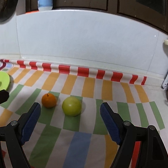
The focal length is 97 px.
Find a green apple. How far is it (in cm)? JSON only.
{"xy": [72, 106], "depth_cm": 21.6}
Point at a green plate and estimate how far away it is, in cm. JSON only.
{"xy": [3, 78], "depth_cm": 32.7}
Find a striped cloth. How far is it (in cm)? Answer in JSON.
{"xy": [78, 141], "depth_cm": 17.5}
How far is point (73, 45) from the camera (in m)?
0.345
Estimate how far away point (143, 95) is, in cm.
28.0
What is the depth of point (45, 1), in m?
0.272
